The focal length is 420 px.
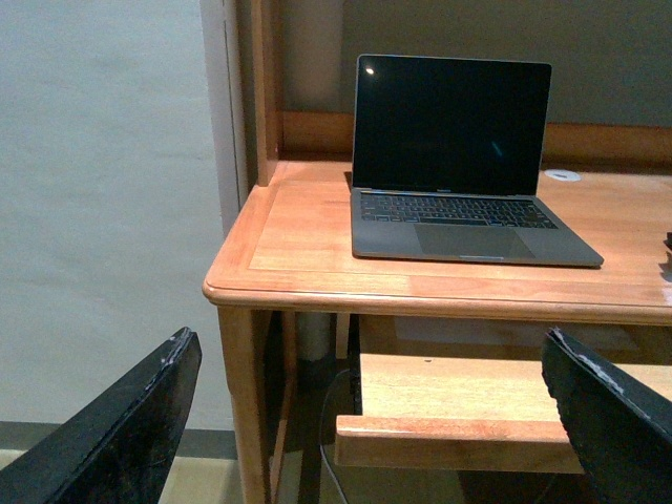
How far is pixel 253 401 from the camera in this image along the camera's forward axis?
510 mm

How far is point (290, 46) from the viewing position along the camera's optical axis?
0.751 m

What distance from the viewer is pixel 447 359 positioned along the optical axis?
432mm

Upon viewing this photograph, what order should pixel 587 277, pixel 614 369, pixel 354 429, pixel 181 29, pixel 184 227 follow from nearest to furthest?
pixel 614 369
pixel 354 429
pixel 587 277
pixel 181 29
pixel 184 227

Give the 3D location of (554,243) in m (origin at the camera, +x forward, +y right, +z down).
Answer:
(0.503, 0.265, -0.018)

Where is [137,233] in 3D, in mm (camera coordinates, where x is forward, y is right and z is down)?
(707, -336, -42)

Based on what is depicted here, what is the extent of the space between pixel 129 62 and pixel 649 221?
76.2 cm

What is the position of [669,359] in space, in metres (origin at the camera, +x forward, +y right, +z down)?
(0.418, 0.336, 0.102)

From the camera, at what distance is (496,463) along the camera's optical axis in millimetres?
352

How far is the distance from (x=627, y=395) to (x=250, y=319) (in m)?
0.413

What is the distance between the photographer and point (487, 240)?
0.503m

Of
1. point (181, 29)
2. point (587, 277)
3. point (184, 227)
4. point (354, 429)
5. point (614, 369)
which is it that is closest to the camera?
point (614, 369)

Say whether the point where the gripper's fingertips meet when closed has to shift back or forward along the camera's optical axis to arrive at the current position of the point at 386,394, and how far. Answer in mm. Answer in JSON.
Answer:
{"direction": "forward", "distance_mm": 286}

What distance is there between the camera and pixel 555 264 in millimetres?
463

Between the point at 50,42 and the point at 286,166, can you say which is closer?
the point at 50,42

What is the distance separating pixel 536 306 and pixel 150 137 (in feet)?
1.875

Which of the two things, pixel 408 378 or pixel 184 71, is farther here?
pixel 184 71

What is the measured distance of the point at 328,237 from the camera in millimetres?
507

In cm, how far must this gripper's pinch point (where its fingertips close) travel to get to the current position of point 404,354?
35.0

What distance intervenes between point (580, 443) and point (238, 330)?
41.0 centimetres

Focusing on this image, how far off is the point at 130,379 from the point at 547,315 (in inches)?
15.84

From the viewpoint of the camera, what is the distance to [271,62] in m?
0.649

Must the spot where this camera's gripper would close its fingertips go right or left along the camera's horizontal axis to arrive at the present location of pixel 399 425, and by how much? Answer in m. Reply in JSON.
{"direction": "right", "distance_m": 0.043}

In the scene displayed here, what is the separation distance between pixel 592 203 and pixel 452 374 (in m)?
0.410

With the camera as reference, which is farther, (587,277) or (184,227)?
(184,227)

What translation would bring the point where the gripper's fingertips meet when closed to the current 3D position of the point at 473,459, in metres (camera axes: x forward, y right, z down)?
(0.247, 0.106, 0.147)

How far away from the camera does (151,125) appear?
62.0 cm
